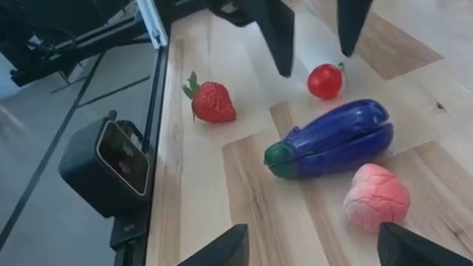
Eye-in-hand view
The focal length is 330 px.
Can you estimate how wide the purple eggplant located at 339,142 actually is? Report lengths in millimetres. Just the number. 32
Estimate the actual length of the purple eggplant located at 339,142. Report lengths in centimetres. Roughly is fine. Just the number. 7
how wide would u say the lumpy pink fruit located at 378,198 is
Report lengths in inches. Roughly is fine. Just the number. 1
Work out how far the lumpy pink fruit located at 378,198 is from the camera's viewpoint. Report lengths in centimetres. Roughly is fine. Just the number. 14
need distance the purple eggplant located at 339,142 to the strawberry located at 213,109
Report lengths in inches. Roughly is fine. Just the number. 5
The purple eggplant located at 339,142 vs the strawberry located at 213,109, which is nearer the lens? purple eggplant
